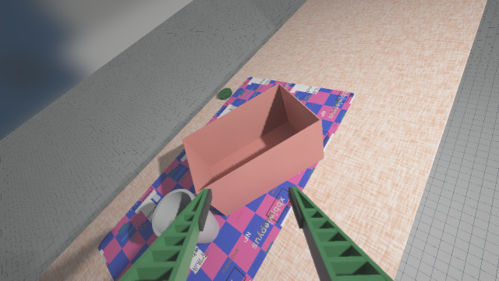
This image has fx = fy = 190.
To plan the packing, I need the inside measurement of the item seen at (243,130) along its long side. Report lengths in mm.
219
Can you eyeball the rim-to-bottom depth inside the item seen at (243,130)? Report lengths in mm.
111
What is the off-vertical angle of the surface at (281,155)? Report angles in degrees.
0
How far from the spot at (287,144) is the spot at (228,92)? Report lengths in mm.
365
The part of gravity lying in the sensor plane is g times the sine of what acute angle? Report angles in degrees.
42
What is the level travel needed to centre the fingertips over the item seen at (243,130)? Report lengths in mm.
177
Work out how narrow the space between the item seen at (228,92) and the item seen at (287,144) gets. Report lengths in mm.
207
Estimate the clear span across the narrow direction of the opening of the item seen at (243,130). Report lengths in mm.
128
